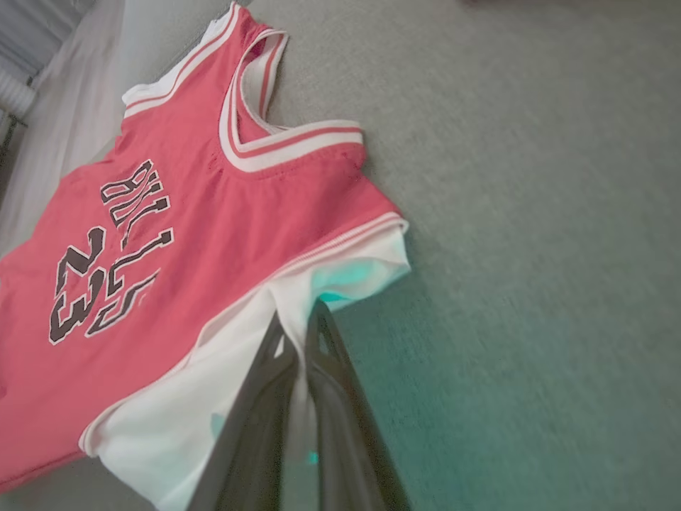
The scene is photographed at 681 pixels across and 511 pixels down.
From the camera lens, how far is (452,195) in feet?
0.53

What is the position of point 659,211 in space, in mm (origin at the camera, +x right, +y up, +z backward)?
(109, 15, -130)

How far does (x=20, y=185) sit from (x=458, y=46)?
259.9cm

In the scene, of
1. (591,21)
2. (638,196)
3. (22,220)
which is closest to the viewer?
(638,196)

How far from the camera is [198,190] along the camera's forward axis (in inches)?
8.58

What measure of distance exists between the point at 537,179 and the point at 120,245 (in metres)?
0.26

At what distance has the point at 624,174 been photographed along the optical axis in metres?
0.14

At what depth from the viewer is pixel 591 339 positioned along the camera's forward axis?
0.411 ft

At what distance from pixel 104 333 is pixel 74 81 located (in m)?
2.73

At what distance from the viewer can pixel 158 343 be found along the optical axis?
182 millimetres

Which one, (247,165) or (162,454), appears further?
(247,165)

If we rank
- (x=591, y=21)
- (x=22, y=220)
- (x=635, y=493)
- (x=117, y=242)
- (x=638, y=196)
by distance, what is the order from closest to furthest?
(x=635, y=493) < (x=638, y=196) < (x=591, y=21) < (x=117, y=242) < (x=22, y=220)

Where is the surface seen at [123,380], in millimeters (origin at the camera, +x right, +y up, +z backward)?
(-124, -71, -181)

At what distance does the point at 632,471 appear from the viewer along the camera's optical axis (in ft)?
0.36

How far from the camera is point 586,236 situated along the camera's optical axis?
13.6cm

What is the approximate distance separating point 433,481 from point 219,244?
0.494ft

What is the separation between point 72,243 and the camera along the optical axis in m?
0.29

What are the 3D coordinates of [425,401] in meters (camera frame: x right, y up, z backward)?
(0.033, -0.058, -0.139)

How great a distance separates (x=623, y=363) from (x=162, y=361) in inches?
7.73

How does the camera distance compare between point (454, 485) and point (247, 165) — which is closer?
point (454, 485)

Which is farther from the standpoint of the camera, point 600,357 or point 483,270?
point 483,270

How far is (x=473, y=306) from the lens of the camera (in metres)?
0.14

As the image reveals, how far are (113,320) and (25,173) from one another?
8.208ft
